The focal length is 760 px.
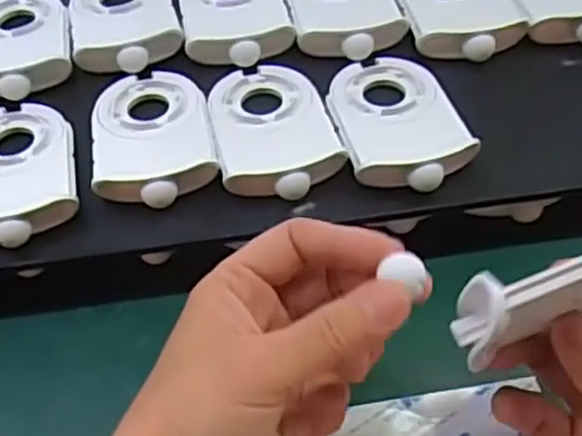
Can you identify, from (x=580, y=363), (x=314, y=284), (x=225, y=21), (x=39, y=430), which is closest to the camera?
(x=580, y=363)

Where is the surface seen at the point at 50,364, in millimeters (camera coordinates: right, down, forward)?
(-112, 68, 349)

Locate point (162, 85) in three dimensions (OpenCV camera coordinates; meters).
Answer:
(-0.068, -0.070, 0.398)

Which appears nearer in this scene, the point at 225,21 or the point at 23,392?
the point at 23,392

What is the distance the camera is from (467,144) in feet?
1.167

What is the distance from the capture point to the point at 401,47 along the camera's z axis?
41.3 cm

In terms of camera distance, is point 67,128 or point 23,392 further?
point 67,128

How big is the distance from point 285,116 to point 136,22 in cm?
11.3

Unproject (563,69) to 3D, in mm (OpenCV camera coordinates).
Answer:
(144, -79, 408)

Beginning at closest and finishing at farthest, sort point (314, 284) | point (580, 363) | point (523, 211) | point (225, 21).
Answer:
point (580, 363)
point (314, 284)
point (523, 211)
point (225, 21)

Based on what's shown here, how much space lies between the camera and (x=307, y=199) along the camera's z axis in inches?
14.06

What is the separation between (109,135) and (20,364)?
11.8 centimetres

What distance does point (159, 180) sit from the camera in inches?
13.69

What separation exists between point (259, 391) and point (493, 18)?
261mm

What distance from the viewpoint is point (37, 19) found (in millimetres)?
432

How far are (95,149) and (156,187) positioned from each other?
0.047 metres

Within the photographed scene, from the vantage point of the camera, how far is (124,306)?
1.183ft

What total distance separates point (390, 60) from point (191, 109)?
108 millimetres

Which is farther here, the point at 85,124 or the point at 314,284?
the point at 85,124

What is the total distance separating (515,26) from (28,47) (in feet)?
0.863

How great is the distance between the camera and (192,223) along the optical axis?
36.0 cm

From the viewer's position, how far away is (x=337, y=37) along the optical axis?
0.404 metres

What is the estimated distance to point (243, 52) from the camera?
40.0 cm
